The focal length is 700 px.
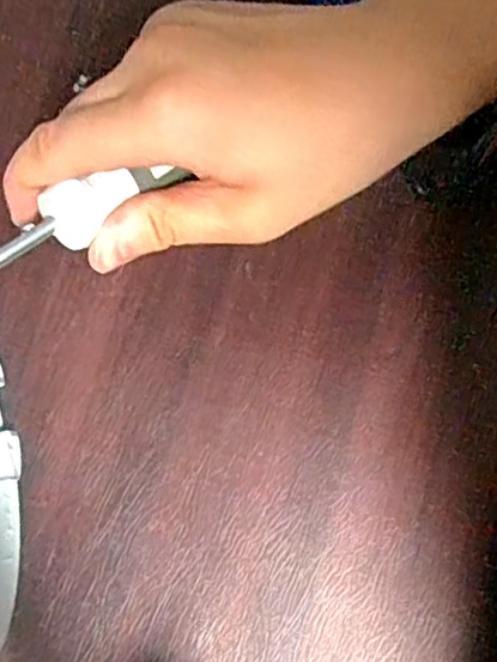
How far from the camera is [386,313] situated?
35.8cm

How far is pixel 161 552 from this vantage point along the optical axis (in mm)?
339

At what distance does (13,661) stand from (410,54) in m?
0.310

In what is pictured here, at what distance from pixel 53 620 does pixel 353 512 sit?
6.01 inches

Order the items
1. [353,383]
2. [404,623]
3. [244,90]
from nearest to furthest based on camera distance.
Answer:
[244,90]
[404,623]
[353,383]

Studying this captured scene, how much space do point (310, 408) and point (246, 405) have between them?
33mm

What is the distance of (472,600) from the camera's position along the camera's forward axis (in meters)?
0.319

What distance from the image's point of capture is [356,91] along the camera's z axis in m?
0.217

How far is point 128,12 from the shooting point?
0.429 m

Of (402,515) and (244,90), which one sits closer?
(244,90)

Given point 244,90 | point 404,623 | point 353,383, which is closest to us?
point 244,90

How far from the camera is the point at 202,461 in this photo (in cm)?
34.9

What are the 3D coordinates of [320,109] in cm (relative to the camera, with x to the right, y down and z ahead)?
(2.2, -6.5, 21.1)

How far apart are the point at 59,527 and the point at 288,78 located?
0.241 m

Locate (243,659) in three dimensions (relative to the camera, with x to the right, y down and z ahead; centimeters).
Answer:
(-0.2, 15.4, 32.3)

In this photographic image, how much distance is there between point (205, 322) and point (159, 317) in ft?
0.078

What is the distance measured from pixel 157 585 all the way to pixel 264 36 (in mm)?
248

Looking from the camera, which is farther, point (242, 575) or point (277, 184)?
point (242, 575)

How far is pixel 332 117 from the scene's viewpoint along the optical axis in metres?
0.214

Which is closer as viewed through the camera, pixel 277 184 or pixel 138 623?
pixel 277 184

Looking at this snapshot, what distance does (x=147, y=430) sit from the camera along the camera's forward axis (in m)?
0.355

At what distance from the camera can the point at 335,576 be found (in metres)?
0.330

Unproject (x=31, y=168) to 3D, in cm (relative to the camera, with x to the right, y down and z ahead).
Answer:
(-6.5, -4.9, 21.8)
